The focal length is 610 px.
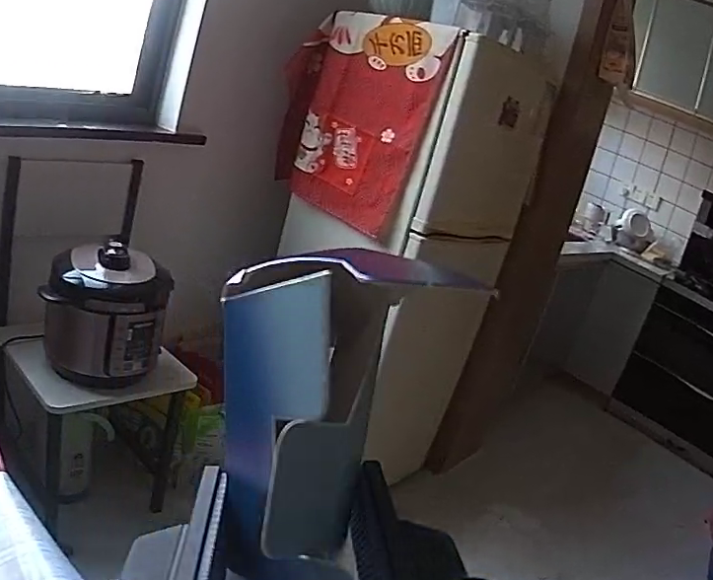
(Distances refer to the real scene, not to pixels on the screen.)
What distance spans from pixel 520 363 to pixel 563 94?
1.008 metres

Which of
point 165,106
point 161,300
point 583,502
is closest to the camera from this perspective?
point 161,300

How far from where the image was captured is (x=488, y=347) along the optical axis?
1952 millimetres

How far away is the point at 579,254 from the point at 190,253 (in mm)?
1656

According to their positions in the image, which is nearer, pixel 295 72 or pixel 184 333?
pixel 295 72

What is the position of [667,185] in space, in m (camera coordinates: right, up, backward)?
(1.875, 0.646, -3.285)

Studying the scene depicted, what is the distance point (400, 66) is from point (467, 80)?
0.197 meters

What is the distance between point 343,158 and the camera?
5.193ft

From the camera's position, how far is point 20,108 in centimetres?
128.8

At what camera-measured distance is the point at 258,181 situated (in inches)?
71.14

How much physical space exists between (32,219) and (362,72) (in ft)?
3.008

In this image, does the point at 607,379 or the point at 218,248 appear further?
the point at 607,379

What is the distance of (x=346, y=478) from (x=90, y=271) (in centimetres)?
119.0

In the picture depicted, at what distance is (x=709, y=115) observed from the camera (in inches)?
110.67

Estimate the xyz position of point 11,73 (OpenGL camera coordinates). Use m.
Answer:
(-0.835, 0.558, -1.264)

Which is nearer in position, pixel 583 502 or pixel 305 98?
pixel 305 98

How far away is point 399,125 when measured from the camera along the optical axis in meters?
1.468

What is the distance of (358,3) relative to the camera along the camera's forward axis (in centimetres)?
180.7

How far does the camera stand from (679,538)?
2.091 meters

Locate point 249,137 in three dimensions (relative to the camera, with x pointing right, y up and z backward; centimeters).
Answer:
(-30.6, 44.8, -171.8)

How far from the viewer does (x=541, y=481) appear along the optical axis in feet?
7.347

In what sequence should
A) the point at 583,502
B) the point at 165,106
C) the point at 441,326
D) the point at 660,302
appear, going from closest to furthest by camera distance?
the point at 165,106 → the point at 441,326 → the point at 583,502 → the point at 660,302

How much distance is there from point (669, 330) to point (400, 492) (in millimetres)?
1808
